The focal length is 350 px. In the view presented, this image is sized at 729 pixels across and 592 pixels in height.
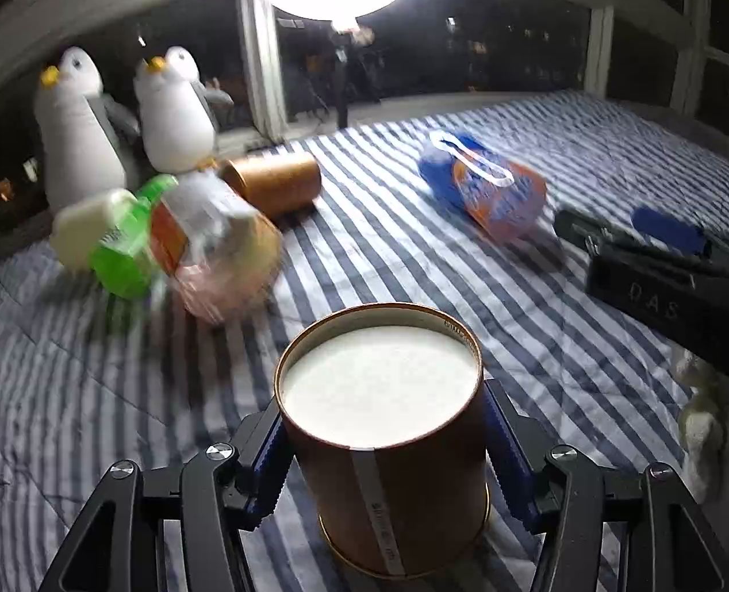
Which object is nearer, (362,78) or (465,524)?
(465,524)

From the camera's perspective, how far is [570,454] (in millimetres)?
69

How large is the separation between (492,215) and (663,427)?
0.198 meters

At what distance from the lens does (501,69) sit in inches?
26.35

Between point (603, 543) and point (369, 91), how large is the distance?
740mm

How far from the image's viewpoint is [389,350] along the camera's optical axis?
10.0 centimetres

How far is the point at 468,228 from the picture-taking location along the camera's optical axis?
0.298m

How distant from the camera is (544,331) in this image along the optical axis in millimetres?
207

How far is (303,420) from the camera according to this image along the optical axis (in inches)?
3.31

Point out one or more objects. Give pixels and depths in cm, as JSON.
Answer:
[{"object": "brown paper cup", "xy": [391, 449], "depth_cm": 7.3}, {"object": "striped bedspread", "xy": [563, 334], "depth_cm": 20.4}]

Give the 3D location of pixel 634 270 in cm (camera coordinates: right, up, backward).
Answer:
(9.1, 0.8, -9.4)

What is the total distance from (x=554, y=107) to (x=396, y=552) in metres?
0.721

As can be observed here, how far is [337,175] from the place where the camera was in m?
0.400

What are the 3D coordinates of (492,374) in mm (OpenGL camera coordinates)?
(73, -45, -189)

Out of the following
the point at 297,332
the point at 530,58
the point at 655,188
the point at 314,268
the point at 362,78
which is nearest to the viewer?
the point at 297,332

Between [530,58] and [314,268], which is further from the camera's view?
[530,58]

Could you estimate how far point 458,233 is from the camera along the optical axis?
29.3cm

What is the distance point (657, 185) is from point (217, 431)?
1.854 ft
